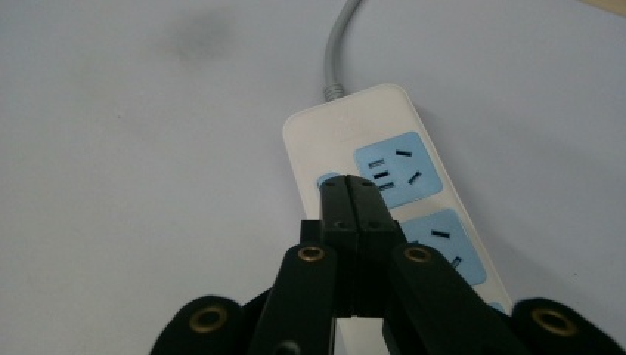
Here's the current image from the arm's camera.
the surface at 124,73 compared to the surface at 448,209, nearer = the surface at 448,209
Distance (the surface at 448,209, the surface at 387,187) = 29 millimetres
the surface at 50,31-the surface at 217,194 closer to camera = the surface at 217,194
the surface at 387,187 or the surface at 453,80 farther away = the surface at 453,80
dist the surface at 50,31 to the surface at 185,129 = 178 millimetres
